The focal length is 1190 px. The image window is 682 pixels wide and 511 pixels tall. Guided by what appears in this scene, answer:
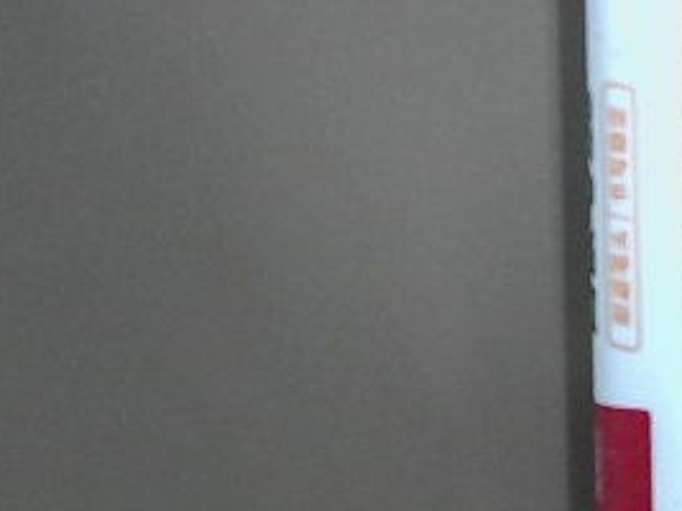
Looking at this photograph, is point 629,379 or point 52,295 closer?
point 629,379

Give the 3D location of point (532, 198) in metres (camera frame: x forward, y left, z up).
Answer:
(0.160, -0.026, 0.008)

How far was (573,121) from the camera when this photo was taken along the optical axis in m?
0.159

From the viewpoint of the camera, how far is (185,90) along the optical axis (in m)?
0.165

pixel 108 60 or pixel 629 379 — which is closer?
pixel 629 379

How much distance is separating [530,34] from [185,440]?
0.237ft

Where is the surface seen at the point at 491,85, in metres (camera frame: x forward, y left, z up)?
(0.160, -0.021, 0.023)

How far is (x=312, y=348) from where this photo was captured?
16.4 cm

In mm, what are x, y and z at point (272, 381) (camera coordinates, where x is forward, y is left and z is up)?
(165, 9, -17)

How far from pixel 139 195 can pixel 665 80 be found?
72 millimetres

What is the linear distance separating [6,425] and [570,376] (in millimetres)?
76

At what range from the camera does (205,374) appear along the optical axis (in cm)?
16.6

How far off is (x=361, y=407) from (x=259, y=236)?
27 millimetres

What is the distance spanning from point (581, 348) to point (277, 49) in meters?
0.058

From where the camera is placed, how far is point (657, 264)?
0.143m

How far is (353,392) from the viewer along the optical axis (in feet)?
0.538

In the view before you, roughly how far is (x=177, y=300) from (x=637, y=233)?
0.206ft

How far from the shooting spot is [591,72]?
0.148 m

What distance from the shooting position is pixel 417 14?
0.161m

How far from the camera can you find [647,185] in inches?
5.64
